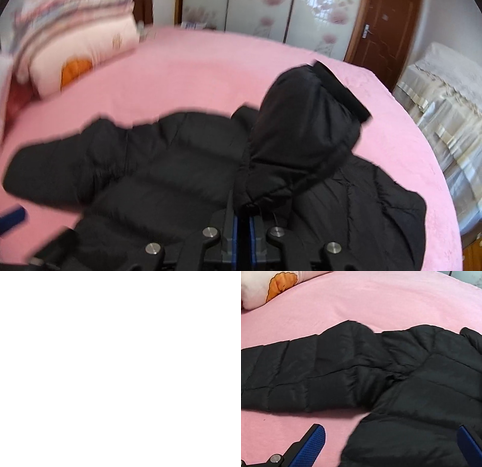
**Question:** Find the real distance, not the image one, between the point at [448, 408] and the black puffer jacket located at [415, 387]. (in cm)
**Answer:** About 6.0 centimeters apart.

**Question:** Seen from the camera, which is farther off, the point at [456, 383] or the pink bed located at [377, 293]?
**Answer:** The pink bed located at [377, 293] is the farther one.

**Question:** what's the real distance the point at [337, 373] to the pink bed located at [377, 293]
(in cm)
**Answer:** roughly 47.3 centimeters

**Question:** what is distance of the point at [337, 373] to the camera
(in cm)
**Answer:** That's 22.8 centimeters.

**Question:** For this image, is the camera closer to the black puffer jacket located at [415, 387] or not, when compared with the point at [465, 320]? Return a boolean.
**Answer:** true

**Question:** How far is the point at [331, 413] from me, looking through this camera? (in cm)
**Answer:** 23.4 centimeters from the camera.

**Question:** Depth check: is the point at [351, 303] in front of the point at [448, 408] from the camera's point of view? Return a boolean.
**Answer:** false

